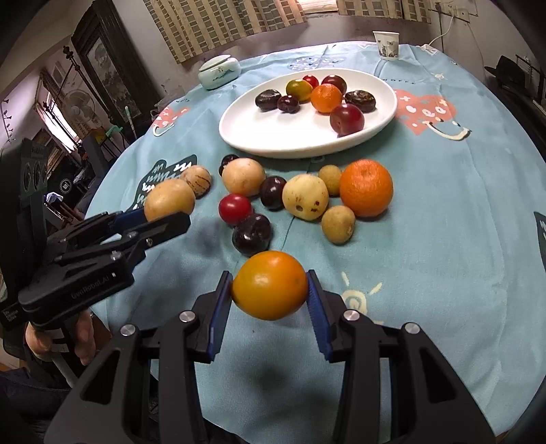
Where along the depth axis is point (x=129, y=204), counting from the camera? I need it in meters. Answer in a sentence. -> Measured from the camera, point (x=129, y=204) is 0.308 m away.
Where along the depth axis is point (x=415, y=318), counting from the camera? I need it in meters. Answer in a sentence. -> Measured from the camera, point (x=415, y=318) is 0.109 m away.
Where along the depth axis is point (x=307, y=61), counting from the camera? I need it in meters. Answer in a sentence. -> Measured from the camera, point (x=307, y=61) is 0.450 m away.
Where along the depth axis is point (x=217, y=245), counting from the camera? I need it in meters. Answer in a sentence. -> Measured from the camera, point (x=217, y=245) is 0.199 m away.
